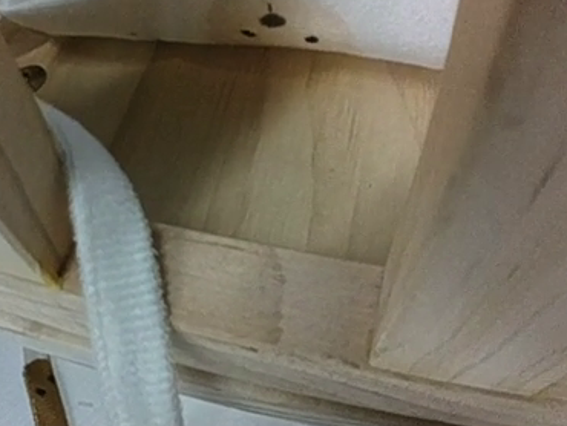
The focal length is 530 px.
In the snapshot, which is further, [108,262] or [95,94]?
[95,94]

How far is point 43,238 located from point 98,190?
0.011 meters

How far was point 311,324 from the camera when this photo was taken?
0.236ft

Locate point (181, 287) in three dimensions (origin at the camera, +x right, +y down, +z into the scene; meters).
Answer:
(-0.015, 0.011, 0.075)

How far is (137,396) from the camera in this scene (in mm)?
69

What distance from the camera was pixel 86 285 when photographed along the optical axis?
6.9 centimetres

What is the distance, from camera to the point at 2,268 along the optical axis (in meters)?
0.074

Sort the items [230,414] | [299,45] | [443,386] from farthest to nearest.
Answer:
[230,414] → [299,45] → [443,386]

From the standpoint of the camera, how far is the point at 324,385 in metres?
0.076

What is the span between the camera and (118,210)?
7.2 centimetres

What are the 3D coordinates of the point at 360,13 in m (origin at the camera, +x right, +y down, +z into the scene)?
(0.017, -0.042, 0.105)

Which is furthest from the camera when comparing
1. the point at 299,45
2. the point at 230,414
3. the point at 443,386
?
the point at 230,414

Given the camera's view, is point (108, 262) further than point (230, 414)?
No

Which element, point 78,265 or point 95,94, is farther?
point 95,94

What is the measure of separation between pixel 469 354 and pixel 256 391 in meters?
0.042

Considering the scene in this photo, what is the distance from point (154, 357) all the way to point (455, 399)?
43mm

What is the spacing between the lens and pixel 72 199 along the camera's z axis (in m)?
0.071

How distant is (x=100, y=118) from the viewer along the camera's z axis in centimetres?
12.9

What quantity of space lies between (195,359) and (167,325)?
1.3cm

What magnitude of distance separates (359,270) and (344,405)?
0.92 inches

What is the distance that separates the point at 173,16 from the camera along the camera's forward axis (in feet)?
0.377

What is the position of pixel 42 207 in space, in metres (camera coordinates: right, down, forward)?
(-0.033, -0.001, 0.068)
